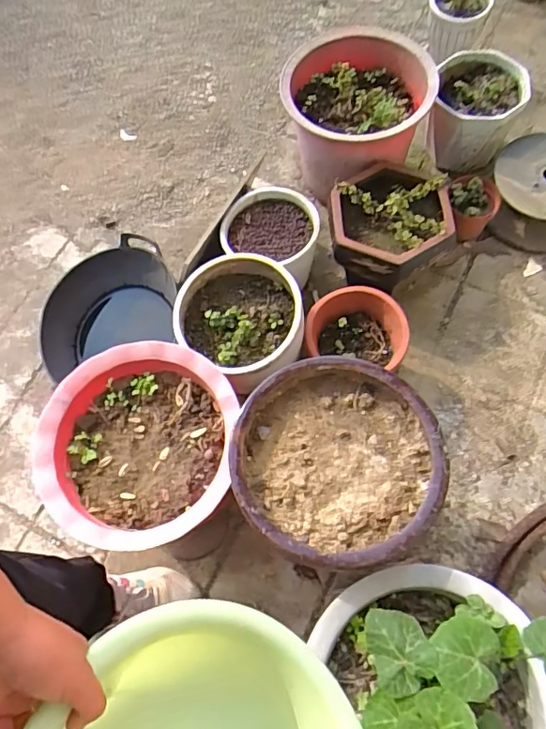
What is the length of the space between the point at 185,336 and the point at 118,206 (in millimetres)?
645

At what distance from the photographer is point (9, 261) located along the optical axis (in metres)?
1.421

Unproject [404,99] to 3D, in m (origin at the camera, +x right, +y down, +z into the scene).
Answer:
(0.332, -0.666, 1.321)

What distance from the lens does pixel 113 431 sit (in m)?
0.964

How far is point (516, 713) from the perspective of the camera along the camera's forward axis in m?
0.747

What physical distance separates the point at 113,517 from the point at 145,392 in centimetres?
22.5

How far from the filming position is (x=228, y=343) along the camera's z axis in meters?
1.050

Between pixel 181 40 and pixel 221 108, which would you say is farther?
pixel 181 40

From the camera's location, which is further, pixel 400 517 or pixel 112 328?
pixel 112 328

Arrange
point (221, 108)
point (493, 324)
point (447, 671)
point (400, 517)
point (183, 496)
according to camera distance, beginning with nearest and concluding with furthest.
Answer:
point (447, 671), point (400, 517), point (183, 496), point (493, 324), point (221, 108)

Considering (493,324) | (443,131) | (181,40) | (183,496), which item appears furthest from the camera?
(181,40)

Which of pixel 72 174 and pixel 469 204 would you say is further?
pixel 72 174

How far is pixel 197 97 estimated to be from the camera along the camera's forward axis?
1731 mm

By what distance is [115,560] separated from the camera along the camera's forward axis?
3.566 feet

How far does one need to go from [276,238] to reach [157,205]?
45.6 cm

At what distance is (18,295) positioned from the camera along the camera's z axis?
1392mm

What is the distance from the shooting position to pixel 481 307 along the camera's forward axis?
4.274ft

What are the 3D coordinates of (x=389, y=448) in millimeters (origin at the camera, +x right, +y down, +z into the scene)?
(183, 132, 820)

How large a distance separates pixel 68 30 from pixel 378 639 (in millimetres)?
2033

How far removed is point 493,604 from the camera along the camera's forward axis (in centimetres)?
75.2

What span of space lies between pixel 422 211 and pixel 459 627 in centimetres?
86.5

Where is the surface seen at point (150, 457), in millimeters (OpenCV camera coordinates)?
(-221, 167, 944)

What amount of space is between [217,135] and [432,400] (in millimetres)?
1056
